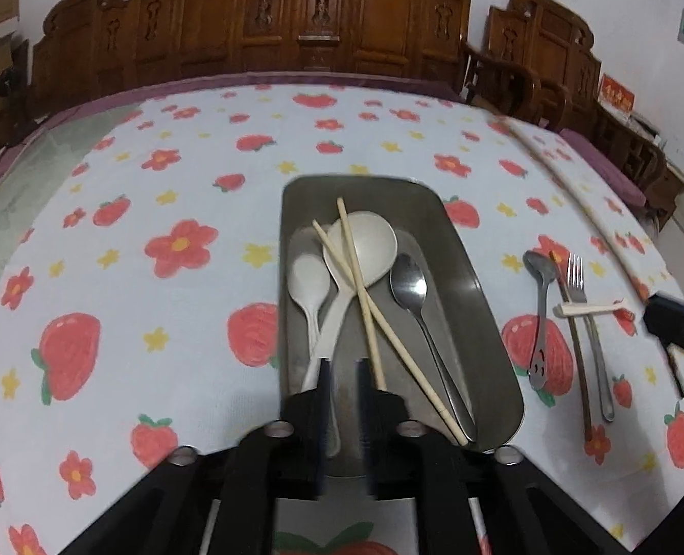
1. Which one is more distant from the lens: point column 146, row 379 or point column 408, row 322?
point column 408, row 322
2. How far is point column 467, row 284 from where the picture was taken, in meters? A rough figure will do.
0.20 m
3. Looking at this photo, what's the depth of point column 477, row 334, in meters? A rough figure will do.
0.19 m
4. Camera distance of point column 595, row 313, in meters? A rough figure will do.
0.25 m
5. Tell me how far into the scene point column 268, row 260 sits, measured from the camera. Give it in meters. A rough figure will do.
0.25 m
